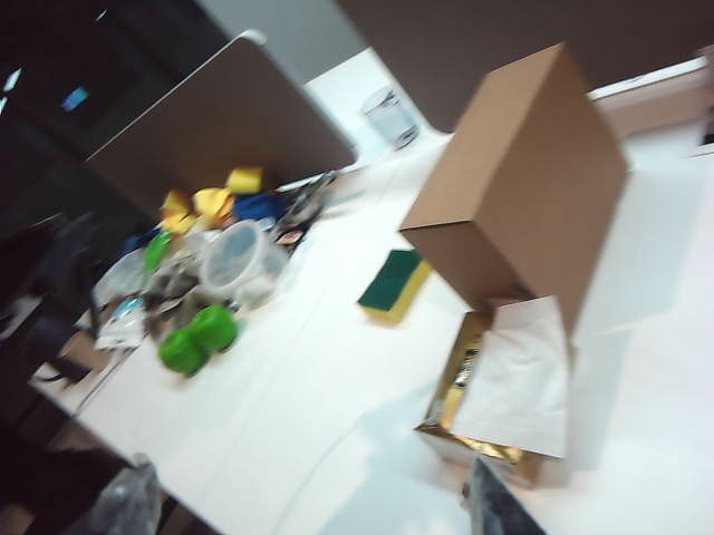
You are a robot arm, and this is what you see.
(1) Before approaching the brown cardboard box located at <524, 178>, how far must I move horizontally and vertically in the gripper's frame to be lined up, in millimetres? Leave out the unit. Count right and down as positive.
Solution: [142, 85]
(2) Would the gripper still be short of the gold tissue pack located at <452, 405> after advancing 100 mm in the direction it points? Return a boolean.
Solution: true
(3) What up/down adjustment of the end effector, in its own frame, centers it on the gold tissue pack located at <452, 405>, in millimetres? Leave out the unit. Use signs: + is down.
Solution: 253
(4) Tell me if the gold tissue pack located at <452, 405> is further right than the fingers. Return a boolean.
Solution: true
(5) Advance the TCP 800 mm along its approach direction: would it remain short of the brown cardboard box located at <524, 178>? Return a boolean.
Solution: false
